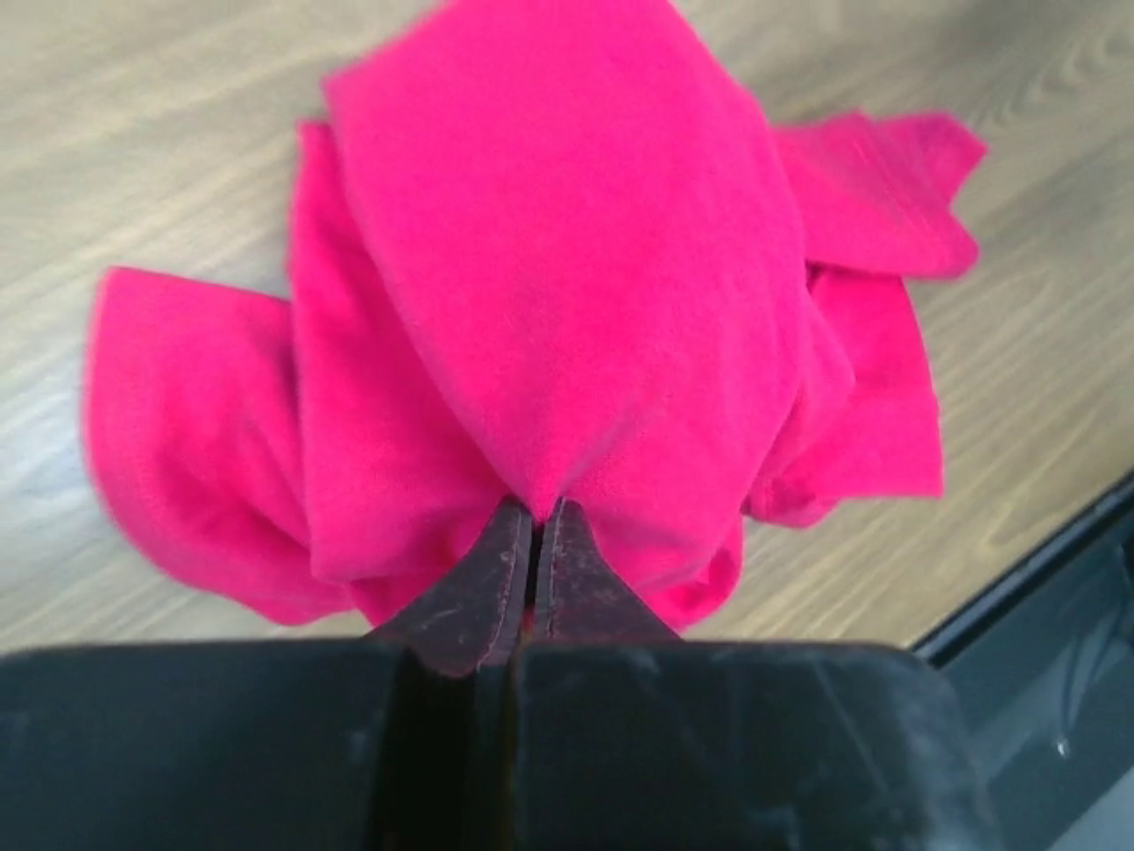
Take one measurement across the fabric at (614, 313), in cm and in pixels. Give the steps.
Actual size ~ 26.7 cm
Edge pixels: (97, 308), (914, 316)
Size in the image = sqrt((914 - 97)**2 + (316 - 308)**2) = 817 px
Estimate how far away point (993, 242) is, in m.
0.310
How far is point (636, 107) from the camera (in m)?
0.183
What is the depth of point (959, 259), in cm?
25.6
